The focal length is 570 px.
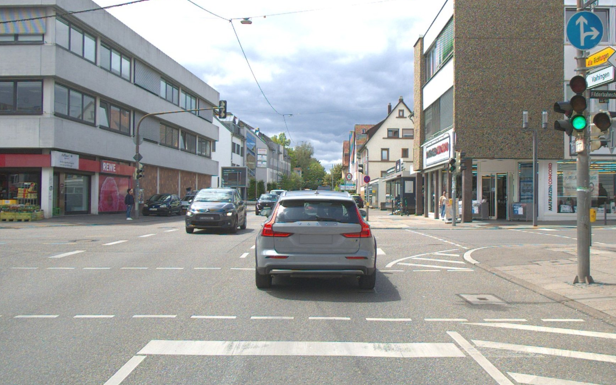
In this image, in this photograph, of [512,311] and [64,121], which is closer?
[512,311]

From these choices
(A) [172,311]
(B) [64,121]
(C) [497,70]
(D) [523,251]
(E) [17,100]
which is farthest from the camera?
(E) [17,100]

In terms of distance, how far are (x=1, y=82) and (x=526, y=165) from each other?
27.7 m

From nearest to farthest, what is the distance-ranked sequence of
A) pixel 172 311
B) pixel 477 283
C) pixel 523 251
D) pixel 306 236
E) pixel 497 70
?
pixel 172 311 → pixel 306 236 → pixel 477 283 → pixel 523 251 → pixel 497 70

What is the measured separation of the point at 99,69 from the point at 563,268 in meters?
31.4

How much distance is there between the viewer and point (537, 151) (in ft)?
85.3

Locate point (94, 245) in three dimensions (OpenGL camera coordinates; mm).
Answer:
(-6015, -1414, -16271)

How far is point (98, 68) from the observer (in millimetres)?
36415

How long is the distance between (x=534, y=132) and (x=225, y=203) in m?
14.5

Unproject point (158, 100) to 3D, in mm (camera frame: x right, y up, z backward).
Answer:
(-11668, 6861, -44962)

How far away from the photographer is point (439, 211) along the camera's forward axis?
33251 mm

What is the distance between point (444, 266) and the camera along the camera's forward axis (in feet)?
37.4

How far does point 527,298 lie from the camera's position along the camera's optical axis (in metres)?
8.11

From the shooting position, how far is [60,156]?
31112mm

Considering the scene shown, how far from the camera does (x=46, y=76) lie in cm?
3054

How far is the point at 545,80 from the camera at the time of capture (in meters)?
26.1

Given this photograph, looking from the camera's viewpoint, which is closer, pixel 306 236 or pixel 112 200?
pixel 306 236

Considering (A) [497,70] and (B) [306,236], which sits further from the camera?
(A) [497,70]

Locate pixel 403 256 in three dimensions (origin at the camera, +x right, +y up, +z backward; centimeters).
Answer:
(221, -141, -1315)

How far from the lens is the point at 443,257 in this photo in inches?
507

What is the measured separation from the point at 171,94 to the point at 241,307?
4725 centimetres

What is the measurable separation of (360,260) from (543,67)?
21581 mm

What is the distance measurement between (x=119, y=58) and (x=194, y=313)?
36010 mm
